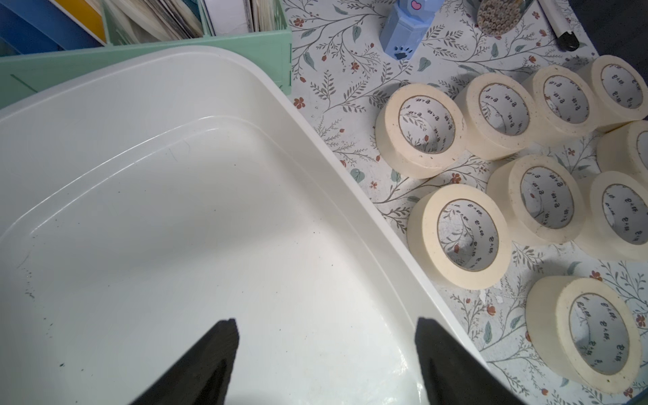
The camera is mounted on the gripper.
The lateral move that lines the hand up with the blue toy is 11.9 cm right.
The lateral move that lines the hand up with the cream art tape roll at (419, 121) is 14.4 cm right.
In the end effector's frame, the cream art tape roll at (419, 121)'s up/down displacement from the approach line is 3.5 cm up.
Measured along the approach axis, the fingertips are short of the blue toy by 32.0 cm.
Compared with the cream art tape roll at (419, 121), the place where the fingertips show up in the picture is lower.
